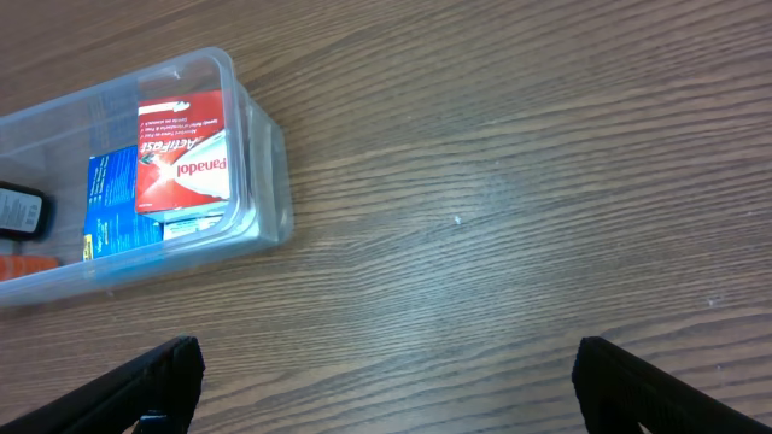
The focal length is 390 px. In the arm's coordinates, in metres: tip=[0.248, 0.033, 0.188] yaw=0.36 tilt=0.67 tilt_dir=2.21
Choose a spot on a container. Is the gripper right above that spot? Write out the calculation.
Container: at (79, 127)
Where the gripper would land: (441, 319)
Offset right in the picture: about -0.284 m
Offset up in the picture: about 0.150 m
Picture right, in the arm's axes = (cos(yaw), sin(yaw)) = (cos(0.36), sin(0.36)) = (0.936, 0.352)
Picture up, in the arm's axes = (-sin(yaw), cos(yaw)) = (-0.352, 0.936)
Move = offset right * picture right + offset up * picture up = -0.284 * (0.936, 0.352) + 0.150 * (-0.352, 0.936) = (-0.319, 0.040) m
Target = tip + move = (0.248, 0.033) + (-0.319, 0.040) = (-0.071, 0.073) m
Distance to move = sqrt((-0.319)^2 + 0.040^2) = 0.321 m
Lined up (within 0.02 m)? 0.321 >= 0.02, so no
